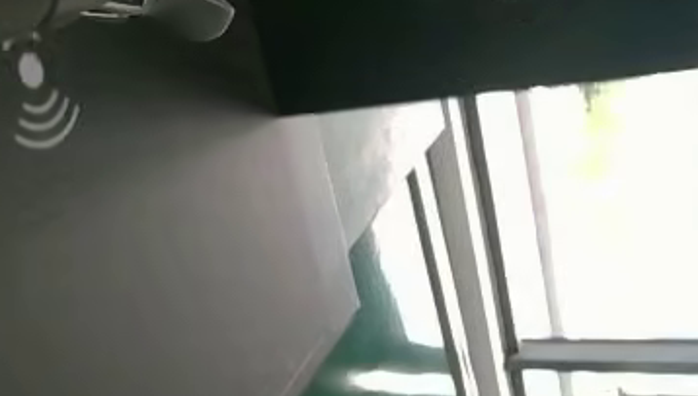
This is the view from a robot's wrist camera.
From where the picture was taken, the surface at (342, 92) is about 432 millimetres away.
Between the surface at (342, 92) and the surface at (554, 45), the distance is 109 millimetres.
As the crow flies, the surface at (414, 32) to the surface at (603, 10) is 87 millimetres.
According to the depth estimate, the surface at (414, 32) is 404 millimetres from the camera.
